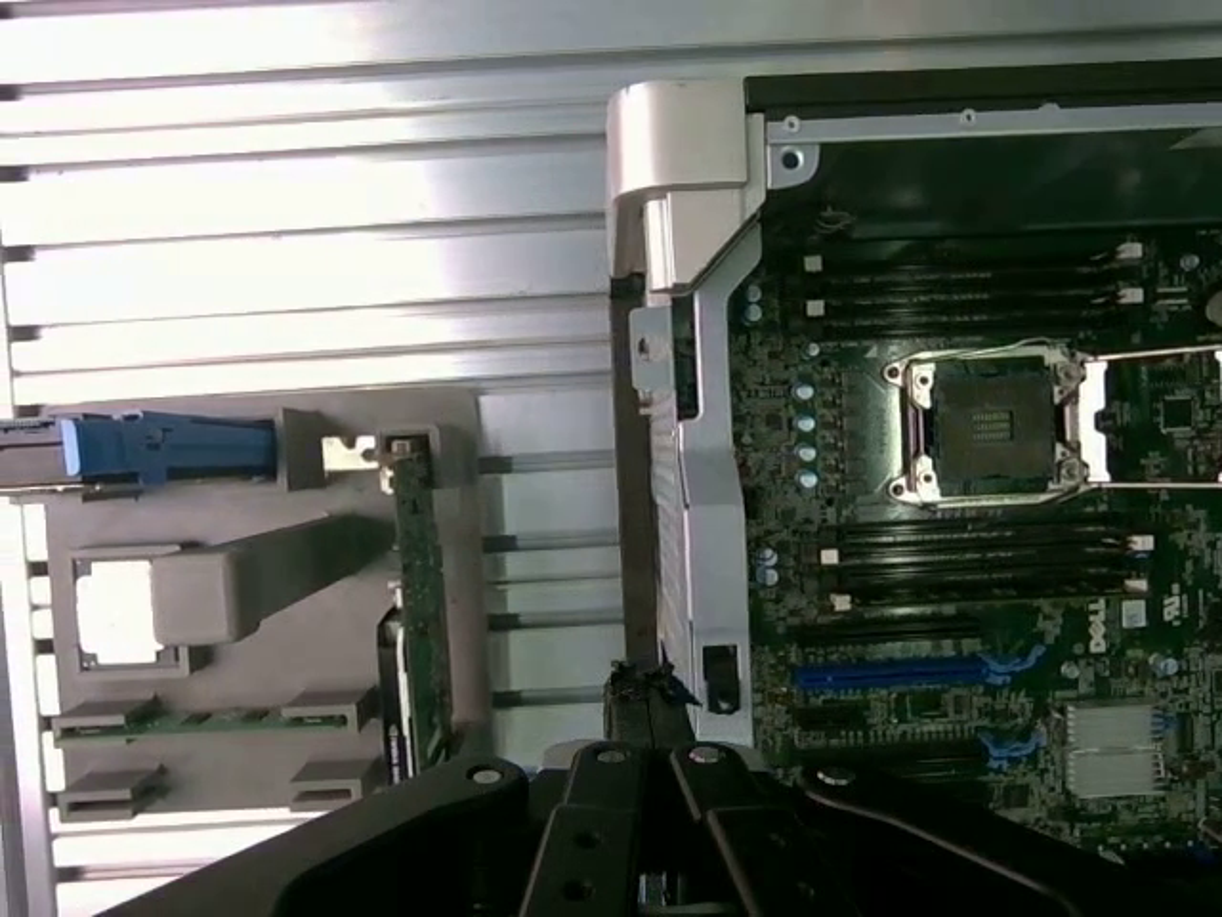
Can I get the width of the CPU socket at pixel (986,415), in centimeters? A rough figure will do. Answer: 8
